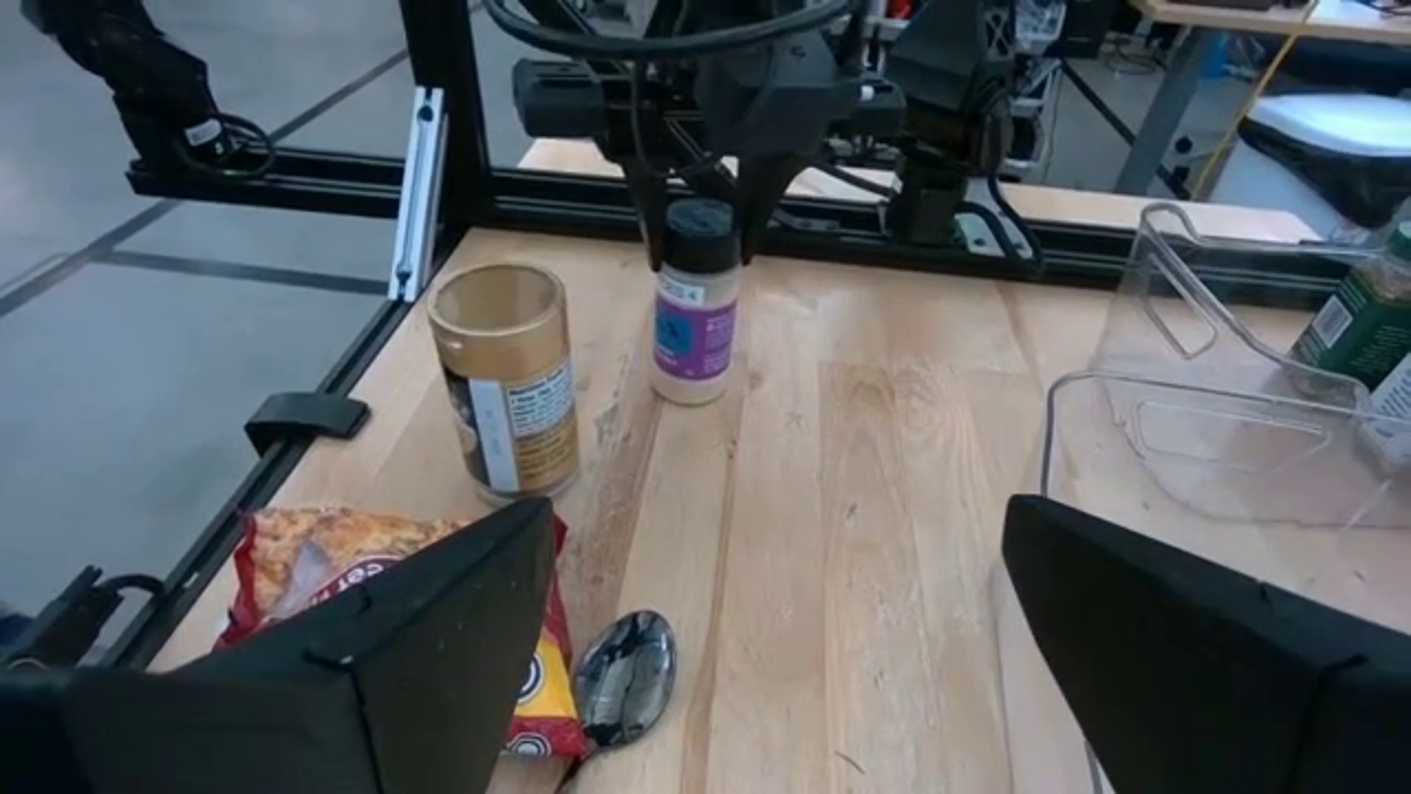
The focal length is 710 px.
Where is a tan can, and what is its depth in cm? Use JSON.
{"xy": [505, 378], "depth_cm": 30.0}
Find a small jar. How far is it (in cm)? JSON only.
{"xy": [693, 309], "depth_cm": 37.5}
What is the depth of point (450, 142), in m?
0.517
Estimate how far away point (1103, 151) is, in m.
2.882
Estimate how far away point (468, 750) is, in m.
0.078
